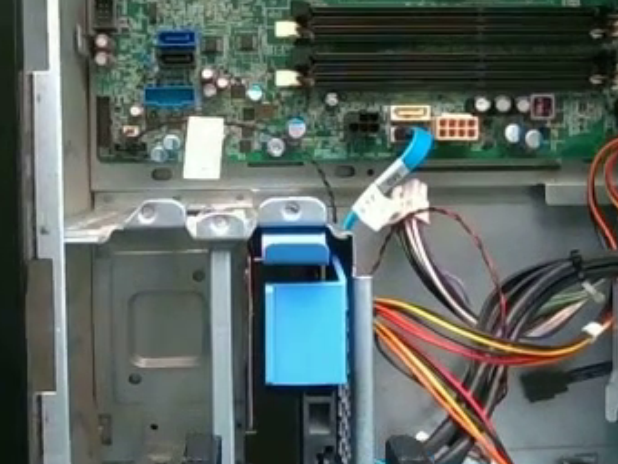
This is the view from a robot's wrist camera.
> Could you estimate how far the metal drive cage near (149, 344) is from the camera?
about 33.7 cm
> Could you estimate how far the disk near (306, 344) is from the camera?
about 18.6 cm
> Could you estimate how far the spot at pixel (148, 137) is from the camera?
about 31.3 cm
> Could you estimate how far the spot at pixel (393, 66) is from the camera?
about 31.6 cm
